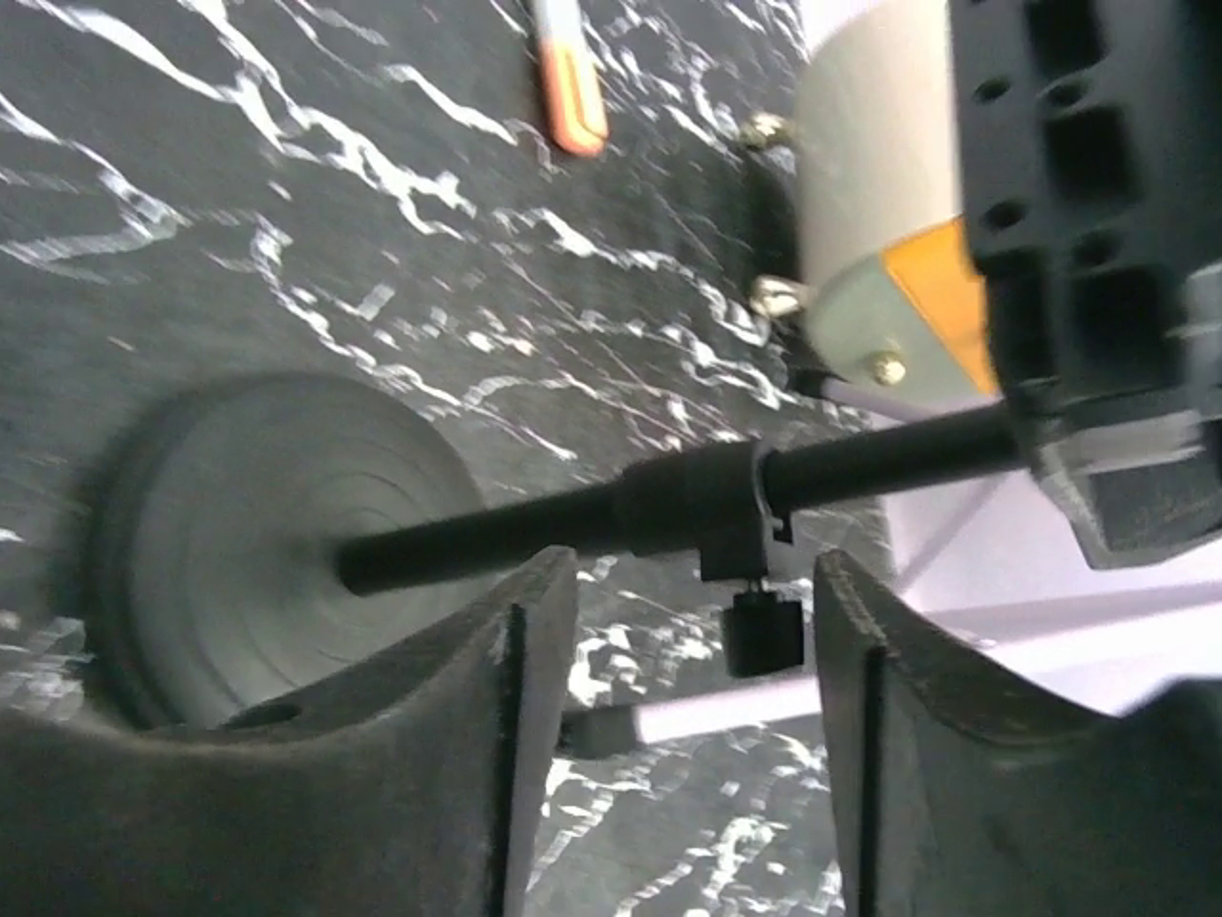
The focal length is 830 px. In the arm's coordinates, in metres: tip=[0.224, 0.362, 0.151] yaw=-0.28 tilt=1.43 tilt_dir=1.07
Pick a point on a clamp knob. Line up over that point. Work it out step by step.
Clamp knob: pixel (760, 631)
Where the gripper would land: (691, 565)
Offset right in the picture ≈ 0.009 m
Offset up in the picture ≈ -0.011 m
Picture right, in the arm's axes = (cos(yaw), sin(yaw)) = (cos(-0.28), sin(-0.28)) = (0.961, -0.276)
Picture up, in the arm's axes = (-sin(yaw), cos(yaw)) = (0.276, 0.961)
Move = offset right × picture right + offset up × picture up = 0.009 × (0.961, -0.276) + (-0.011) × (0.276, 0.961) = (0.006, -0.013) m
Target = tip + move = (0.224, 0.362) + (0.006, -0.013) = (0.230, 0.349) m
Length of the move = √(0.006² + (-0.013)²) = 0.014 m
Lined up to begin with (within 0.02 m)? 0.014 < 0.02, so yes
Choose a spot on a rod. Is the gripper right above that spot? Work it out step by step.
Rod: pixel (554, 522)
Where the gripper would land: (691, 565)
Offset right in the picture ≈ 0.001 m
Offset up in the picture ≈ 0.017 m
Picture right, in the arm's axes = (cos(yaw), sin(yaw)) = (cos(-0.28), sin(-0.28)) = (0.961, -0.276)
Picture up, in the arm's axes = (-sin(yaw), cos(yaw)) = (0.276, 0.961)
Move = offset right × picture right + offset up × picture up = 0.001 × (0.961, -0.276) + 0.017 × (0.276, 0.961) = (0.006, 0.016) m
Target = tip + move = (0.224, 0.362) + (0.006, 0.016) = (0.230, 0.378) m
Length of the move = √(0.006² + 0.016²) = 0.017 m
Lined up (within 0.02 m)? 0.017 < 0.02, so yes
